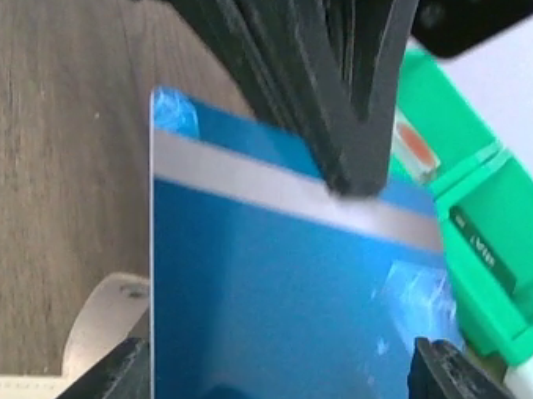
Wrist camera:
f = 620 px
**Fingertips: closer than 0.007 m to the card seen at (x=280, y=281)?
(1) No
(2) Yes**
1

